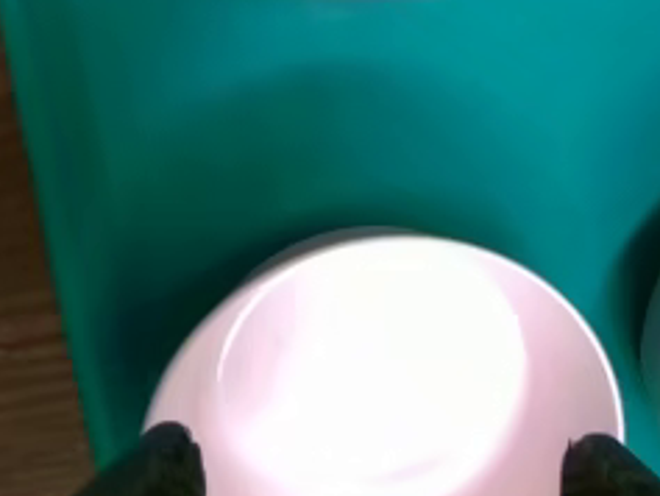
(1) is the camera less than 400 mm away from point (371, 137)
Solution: Yes.
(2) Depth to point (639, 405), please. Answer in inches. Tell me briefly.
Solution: The distance from the camera to point (639, 405) is 11.3 in.
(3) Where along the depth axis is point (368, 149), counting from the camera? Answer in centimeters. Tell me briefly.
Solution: In this image, the depth of point (368, 149) is roughly 25.1 cm.
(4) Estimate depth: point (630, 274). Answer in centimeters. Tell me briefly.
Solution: Measured from the camera, point (630, 274) is 27.1 cm away.
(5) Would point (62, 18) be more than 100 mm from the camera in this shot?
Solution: Yes.
